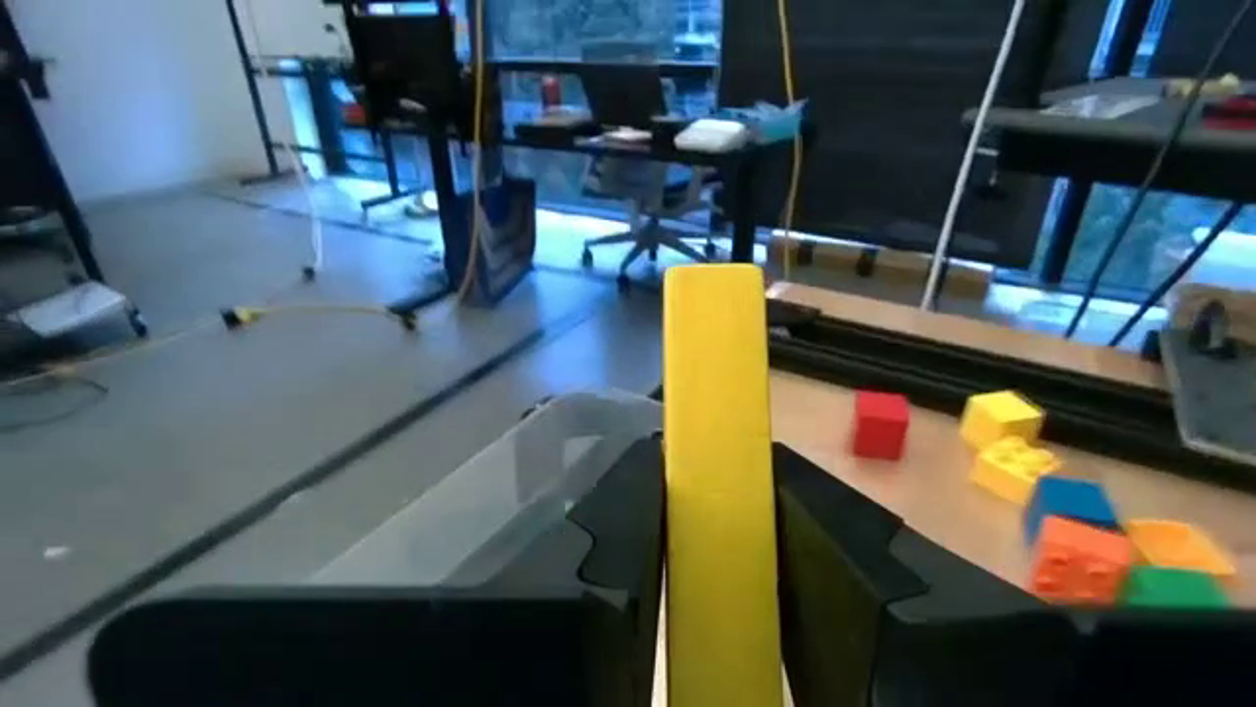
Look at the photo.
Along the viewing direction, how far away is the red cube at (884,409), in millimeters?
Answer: 388 millimeters
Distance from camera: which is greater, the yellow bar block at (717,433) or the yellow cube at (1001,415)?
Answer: The yellow cube
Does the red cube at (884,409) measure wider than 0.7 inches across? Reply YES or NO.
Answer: YES
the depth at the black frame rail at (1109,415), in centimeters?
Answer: 40.7 centimeters
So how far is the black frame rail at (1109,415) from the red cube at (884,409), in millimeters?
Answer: 157 millimeters
